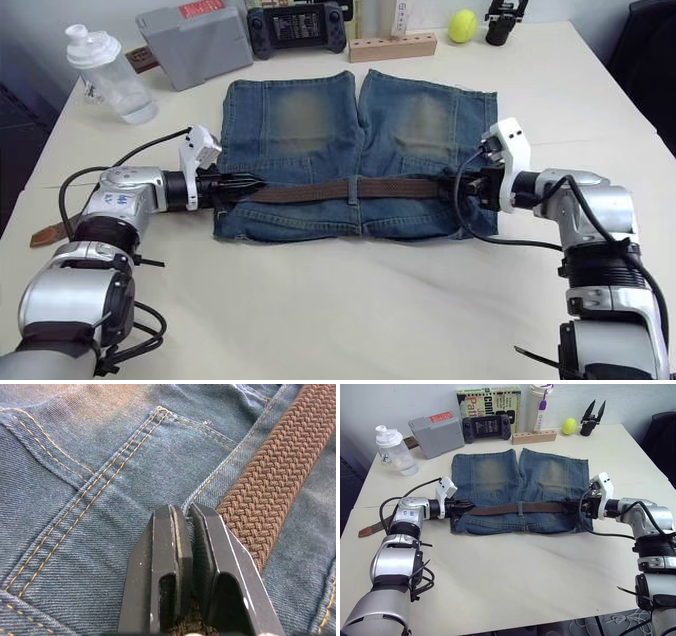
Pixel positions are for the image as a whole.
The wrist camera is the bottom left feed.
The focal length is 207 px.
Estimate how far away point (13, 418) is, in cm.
10.3
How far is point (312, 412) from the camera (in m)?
0.128
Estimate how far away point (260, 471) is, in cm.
10.7
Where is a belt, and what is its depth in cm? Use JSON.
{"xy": [273, 484], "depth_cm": 10.3}
